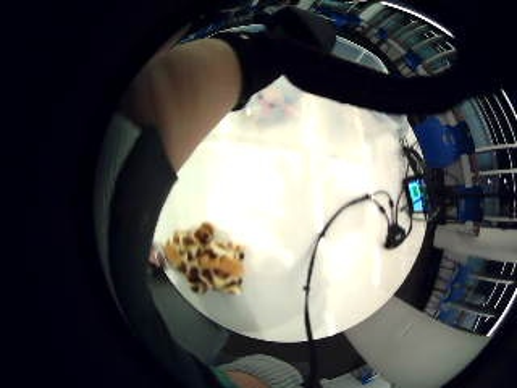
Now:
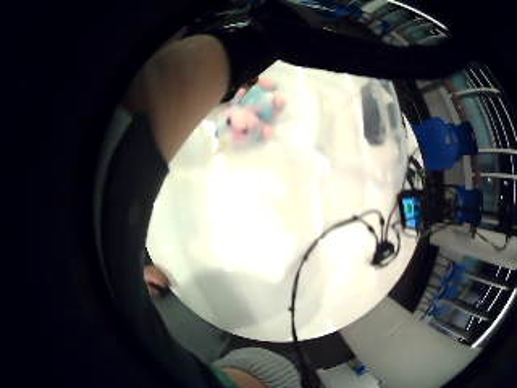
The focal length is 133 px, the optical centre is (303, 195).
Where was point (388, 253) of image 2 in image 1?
[400, 236]
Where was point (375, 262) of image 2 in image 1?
[388, 244]
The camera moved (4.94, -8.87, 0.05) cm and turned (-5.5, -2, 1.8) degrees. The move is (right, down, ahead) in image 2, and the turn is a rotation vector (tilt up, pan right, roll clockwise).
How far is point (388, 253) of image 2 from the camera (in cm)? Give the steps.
Match in image 1: (400, 236)
Lens distortion: too large to triangulate
Depth ≈ 29.8 cm
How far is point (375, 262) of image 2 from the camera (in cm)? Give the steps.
Match in image 1: (388, 244)
Lens distortion: too large to triangulate
Depth ≈ 30.5 cm
